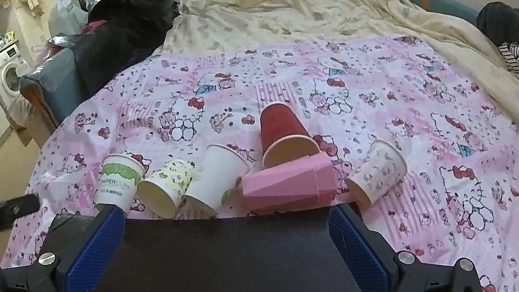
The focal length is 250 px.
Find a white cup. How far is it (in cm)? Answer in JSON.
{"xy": [120, 173], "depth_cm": 34.8}
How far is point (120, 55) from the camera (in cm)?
87.1
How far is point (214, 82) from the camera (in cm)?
62.9
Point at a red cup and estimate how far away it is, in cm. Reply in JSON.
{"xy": [286, 141], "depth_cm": 33.3}
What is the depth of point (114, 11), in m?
0.997
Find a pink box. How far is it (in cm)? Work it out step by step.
Position in the image: (304, 183)
Edges: (242, 201), (335, 176)
Size in pixels = sqrt((335 - 242)^2 + (201 - 176)^2) = 96 px
Real size ≈ 12.5 cm
Depth = focal length * real size / size in pixels = 250 * 12.5 / 96 = 32.6 cm
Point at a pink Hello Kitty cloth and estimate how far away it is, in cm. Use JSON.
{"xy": [340, 81], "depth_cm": 54.0}
